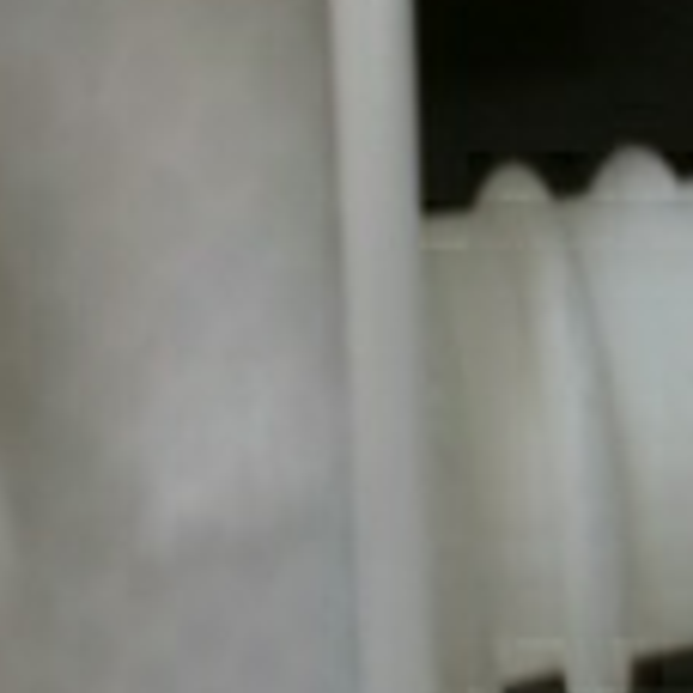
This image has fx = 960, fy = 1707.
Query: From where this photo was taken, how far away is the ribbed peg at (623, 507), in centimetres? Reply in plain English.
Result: The camera's distance to the ribbed peg at (623, 507) comes out to 6.5 centimetres.
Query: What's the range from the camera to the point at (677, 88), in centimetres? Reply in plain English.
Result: The depth of the point at (677, 88) is 9.9 centimetres.
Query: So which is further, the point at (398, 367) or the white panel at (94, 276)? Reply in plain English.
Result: Between the white panel at (94, 276) and the point at (398, 367), the one that lies farther from the camera is the white panel at (94, 276).
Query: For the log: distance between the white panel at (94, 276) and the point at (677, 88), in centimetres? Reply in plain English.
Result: From the white panel at (94, 276) to the point at (677, 88) it is 6.0 centimetres.
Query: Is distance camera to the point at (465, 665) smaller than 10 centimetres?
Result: Yes
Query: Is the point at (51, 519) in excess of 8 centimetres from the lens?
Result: Yes
